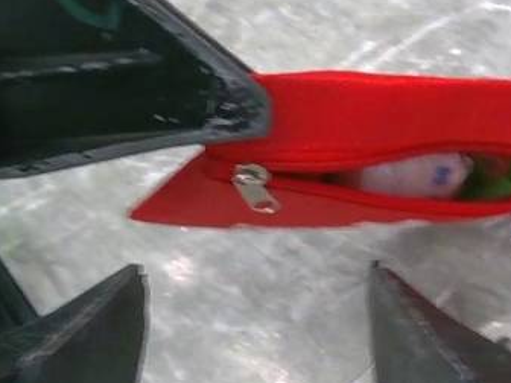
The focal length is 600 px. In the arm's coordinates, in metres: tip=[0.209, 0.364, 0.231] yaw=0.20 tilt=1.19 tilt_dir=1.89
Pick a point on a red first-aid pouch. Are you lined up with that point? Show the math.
Red first-aid pouch: pixel (338, 119)
Where the gripper would land if lowered vertically: (388, 344)
Error right in the image ≈ 0.018 m, ignoring height (the point only appears left of the landing spot because of the viewpoint)
Error up in the image ≈ 0.052 m
Image right, in the arm's axes = (cos(yaw), sin(yaw)) = (cos(0.20), sin(0.20)) = (0.980, 0.199)
Image up, in the arm's axes = (-sin(yaw), cos(yaw)) = (-0.199, 0.980)
Move = error right * image right + error up * image up = 0.018 * (0.980, 0.199) + 0.052 * (-0.199, 0.980) = (0.007, 0.055) m
New position = tip + move = (0.209, 0.364) + (0.007, 0.055) = (0.216, 0.419) m
Length of the move = sqrt(0.007^2 + 0.055^2) = 0.055 m
Lined up (within 0.02 m)? 0.055 >= 0.02, so no
